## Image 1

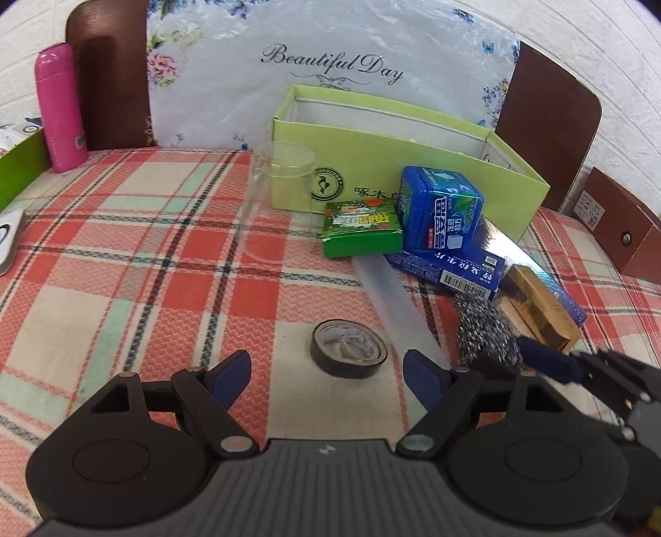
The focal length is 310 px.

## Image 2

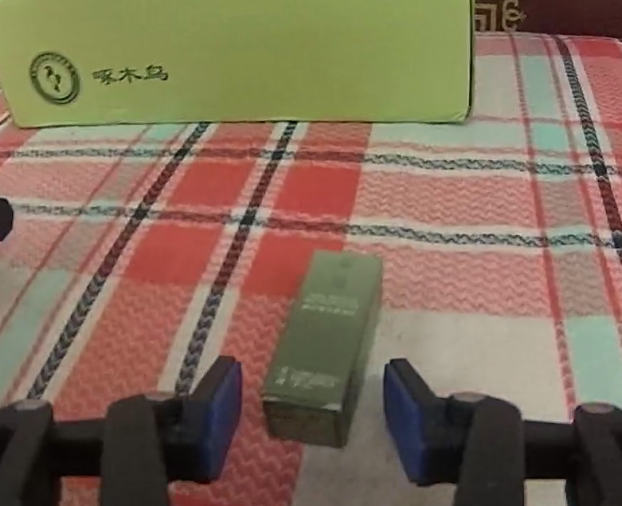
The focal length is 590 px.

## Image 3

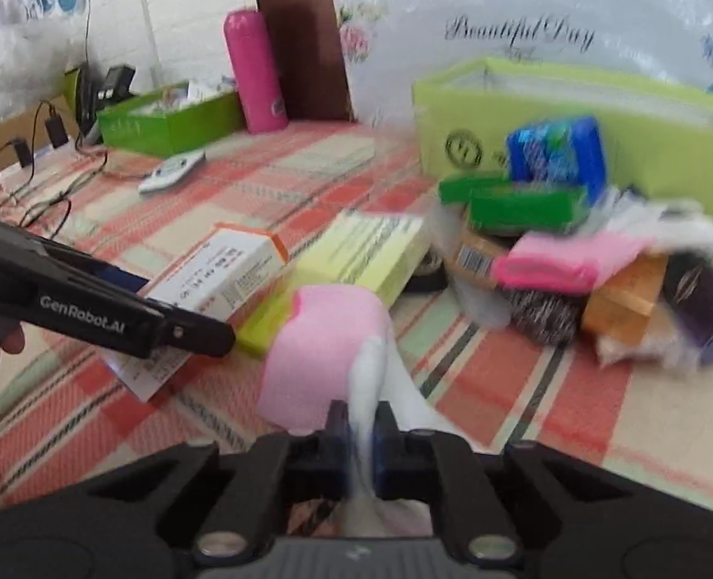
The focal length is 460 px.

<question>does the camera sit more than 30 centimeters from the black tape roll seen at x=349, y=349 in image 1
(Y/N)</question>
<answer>N.</answer>
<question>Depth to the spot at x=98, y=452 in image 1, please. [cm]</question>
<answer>It's 4.5 centimeters away.</answer>
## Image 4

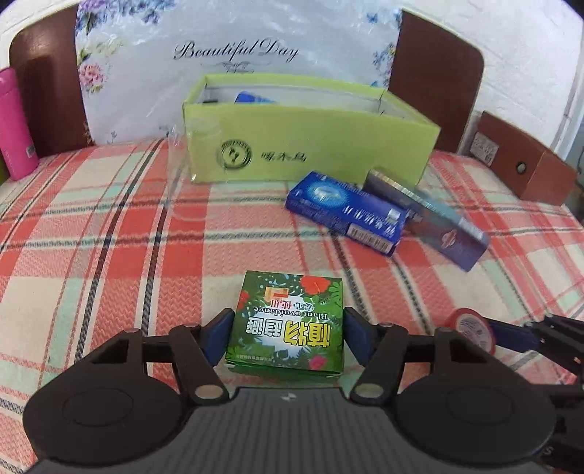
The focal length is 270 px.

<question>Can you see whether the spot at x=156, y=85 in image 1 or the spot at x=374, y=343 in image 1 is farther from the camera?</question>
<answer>The spot at x=156, y=85 in image 1, by depth.</answer>
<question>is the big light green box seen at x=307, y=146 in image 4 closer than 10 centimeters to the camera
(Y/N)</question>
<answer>N.</answer>
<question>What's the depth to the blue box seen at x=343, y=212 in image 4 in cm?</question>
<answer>Depth: 23.6 centimeters.</answer>
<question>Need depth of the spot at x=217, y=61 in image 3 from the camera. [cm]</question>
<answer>The depth is 75.3 centimeters.</answer>
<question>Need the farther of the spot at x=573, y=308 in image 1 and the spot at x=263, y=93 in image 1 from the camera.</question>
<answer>The spot at x=263, y=93 in image 1 is farther.</answer>
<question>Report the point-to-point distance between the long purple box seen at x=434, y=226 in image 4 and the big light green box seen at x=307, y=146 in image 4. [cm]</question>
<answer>Around 15.0 centimeters, point to point.</answer>
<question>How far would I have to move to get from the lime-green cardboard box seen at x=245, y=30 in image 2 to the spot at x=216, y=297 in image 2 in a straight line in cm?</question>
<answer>It's about 13.7 centimeters.</answer>
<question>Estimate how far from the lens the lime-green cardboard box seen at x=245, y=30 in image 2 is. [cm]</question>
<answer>Estimated at 27.1 centimeters.</answer>
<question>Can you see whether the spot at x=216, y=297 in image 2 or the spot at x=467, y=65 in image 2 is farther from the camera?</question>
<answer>I'd go with the spot at x=467, y=65 in image 2.</answer>
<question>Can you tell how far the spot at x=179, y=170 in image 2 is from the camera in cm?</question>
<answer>Close to 27.7 centimeters.</answer>
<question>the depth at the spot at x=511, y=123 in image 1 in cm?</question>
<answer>Maybe 34.4 centimeters.</answer>
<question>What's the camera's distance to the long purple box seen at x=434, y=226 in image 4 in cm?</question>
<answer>23.9 centimeters.</answer>
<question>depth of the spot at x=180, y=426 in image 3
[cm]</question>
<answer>It's 21.6 centimeters away.</answer>
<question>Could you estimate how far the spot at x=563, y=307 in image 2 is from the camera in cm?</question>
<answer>Depth: 19.3 centimeters.</answer>
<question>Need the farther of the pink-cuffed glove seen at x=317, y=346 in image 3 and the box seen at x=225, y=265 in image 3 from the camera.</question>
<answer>The box sits farther back.</answer>
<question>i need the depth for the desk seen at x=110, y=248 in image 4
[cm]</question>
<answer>It's about 19.9 centimeters away.</answer>
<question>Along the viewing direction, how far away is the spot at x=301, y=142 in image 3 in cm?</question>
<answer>About 56.1 centimeters.</answer>
